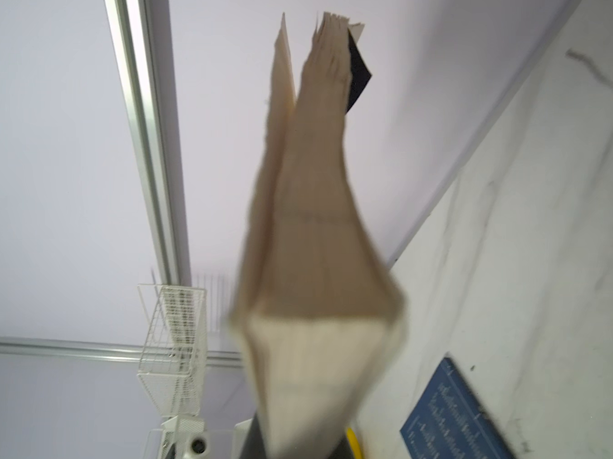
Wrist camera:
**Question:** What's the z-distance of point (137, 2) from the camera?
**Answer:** about 257 mm

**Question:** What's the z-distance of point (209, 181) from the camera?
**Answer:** about 427 mm

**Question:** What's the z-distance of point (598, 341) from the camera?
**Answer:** about 229 mm

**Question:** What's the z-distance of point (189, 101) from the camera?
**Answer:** about 344 mm

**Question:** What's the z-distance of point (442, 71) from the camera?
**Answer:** about 341 mm

